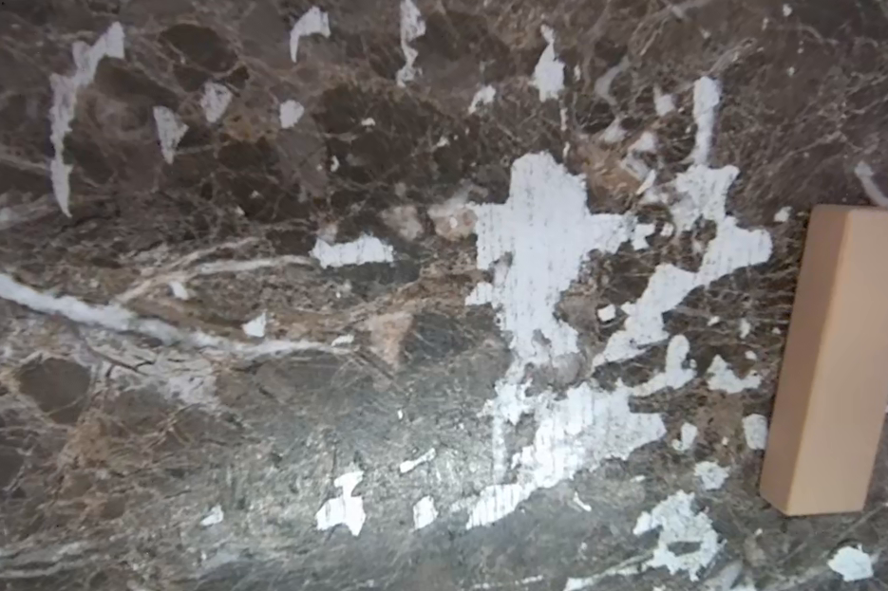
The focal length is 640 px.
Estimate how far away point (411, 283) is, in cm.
17.3
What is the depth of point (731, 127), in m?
0.180
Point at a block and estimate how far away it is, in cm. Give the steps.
Position in the image: (855, 287)
Endpoints: (809, 513), (873, 207)
Span in pixels = √((873 - 809)² + (513 - 207)²) = 313 px
True span ≈ 8.9 cm
Distance = focal length · true span / span in pixels = 640 · 8.9 / 313 = 18.2 cm
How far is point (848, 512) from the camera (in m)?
0.224
